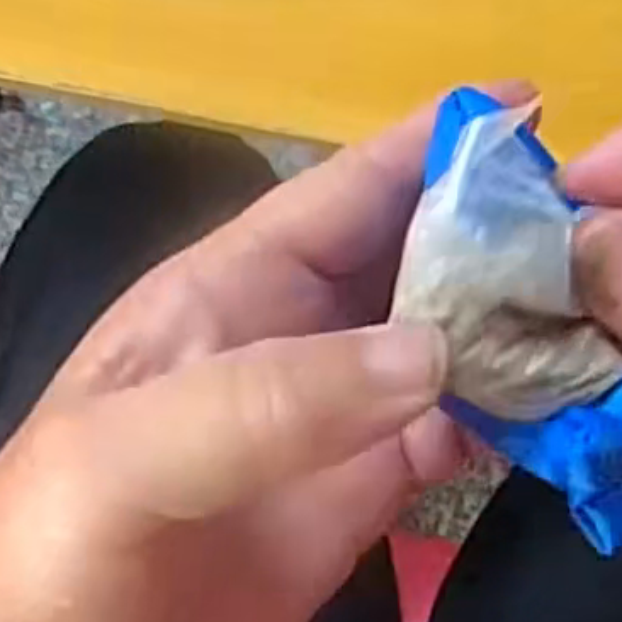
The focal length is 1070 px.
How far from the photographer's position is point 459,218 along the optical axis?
180mm

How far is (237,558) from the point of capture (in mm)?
204

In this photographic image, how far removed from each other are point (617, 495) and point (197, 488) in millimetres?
81

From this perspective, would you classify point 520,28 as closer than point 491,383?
No

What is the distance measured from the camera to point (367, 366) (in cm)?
16.8

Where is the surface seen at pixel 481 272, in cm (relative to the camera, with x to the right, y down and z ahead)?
(2.8, -0.6, 17.5)

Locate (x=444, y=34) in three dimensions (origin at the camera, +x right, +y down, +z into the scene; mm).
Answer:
(38, -79, 309)

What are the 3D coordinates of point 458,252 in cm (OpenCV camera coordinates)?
(2.4, -1.0, 17.7)

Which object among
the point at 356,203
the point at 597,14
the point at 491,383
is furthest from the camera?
the point at 597,14

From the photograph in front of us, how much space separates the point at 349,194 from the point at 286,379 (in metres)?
0.053

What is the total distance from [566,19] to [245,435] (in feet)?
0.630

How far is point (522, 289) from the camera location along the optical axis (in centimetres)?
17.8

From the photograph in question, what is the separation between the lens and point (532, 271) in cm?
18.0

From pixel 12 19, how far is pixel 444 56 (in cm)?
12.4

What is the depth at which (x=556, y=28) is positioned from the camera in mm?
302

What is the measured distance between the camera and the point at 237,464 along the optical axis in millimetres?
159

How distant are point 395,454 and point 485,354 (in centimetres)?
5.1

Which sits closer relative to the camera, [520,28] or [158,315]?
[158,315]

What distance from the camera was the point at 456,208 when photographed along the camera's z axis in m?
0.180

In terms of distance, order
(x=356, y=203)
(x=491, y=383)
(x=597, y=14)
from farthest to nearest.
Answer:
(x=597, y=14), (x=356, y=203), (x=491, y=383)

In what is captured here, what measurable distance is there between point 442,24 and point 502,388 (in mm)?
160

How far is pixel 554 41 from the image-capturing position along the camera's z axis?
30.3 cm
